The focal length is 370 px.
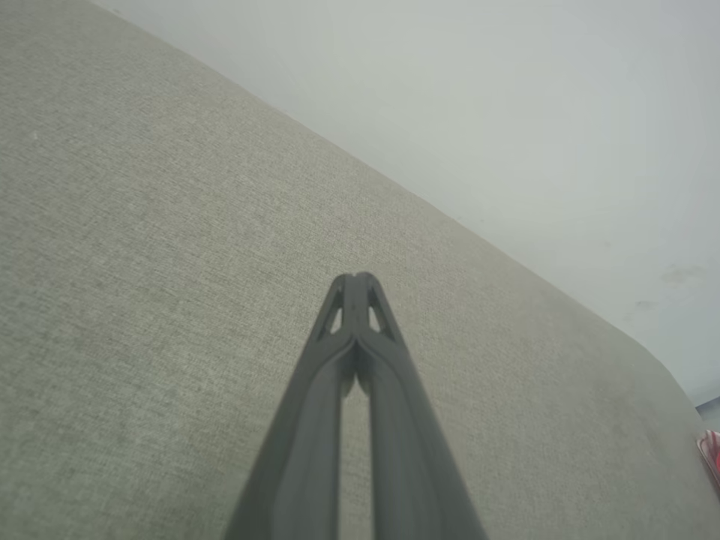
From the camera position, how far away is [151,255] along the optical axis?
0.643 ft

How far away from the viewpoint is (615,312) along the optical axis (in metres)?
0.796

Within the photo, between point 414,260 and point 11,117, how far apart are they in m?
0.296

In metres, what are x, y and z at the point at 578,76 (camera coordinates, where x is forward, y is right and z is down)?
(0.518, 0.324, -0.288)

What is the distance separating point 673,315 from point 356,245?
0.857m

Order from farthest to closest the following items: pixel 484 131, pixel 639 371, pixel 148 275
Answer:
pixel 484 131
pixel 639 371
pixel 148 275

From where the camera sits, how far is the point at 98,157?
0.219m

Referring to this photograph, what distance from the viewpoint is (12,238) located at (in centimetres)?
16.4

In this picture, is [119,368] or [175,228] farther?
[175,228]

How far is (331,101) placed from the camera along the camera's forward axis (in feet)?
1.885

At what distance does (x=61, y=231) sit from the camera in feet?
0.585

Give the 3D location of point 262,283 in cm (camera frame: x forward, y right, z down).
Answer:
(22.4, -5.9, 0.8)

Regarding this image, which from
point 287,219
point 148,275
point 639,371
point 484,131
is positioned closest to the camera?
point 148,275

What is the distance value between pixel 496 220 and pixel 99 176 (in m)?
0.623

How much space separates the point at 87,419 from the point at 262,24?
0.561 meters

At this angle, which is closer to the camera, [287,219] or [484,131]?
[287,219]

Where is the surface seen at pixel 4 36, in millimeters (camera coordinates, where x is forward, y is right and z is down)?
(250, -260, -170)

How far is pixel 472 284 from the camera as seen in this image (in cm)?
37.1

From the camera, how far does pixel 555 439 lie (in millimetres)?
282

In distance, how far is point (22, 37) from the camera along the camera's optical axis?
0.260 meters

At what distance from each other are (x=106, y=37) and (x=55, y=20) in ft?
0.128

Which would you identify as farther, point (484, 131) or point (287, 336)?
point (484, 131)

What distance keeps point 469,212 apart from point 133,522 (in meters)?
0.644
